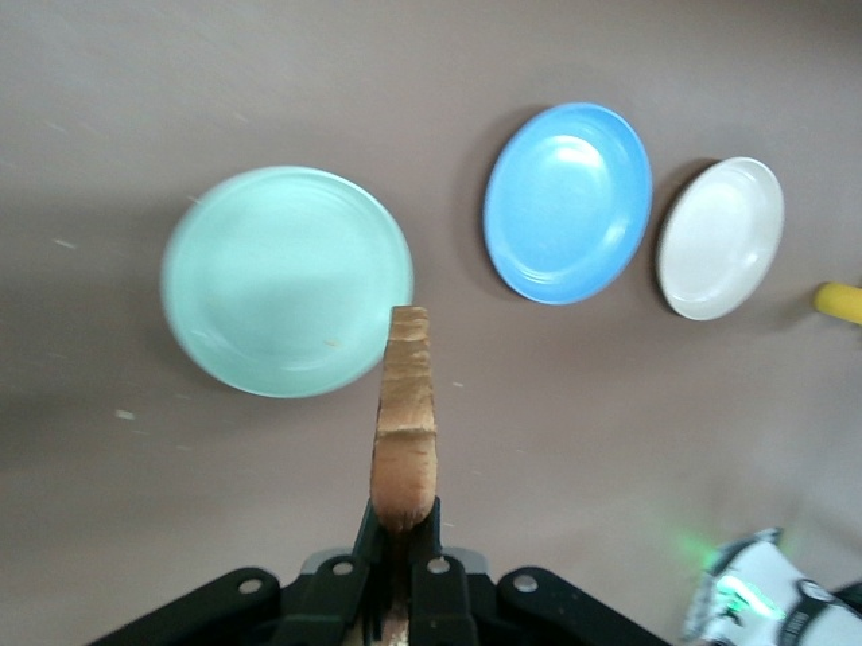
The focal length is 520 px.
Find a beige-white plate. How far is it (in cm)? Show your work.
Pixel: (719, 240)
Edge pixels: (681, 316), (758, 161)
Apparent span = √((758 − 681)² + (316 − 161)²) = 173 px
Actual span ≈ 20.0 cm
Distance = focal length × actual span ÷ apparent span = 520 × 20.0 ÷ 173 = 60.1 cm
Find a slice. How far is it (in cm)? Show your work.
Pixel: (406, 431)
Edge pixels: (376, 419), (434, 419)
Apparent span = 434 − 376 = 58 px
Actual span ≈ 1.5 cm
Distance = focal length × actual span ÷ apparent span = 520 × 1.5 ÷ 58 = 13.4 cm
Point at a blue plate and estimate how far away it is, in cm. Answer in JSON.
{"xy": [566, 203], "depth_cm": 53.6}
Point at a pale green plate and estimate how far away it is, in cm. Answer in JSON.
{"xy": [271, 290], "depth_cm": 44.7}
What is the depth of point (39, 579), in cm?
45.6
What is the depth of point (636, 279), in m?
0.626
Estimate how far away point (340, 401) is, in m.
0.519
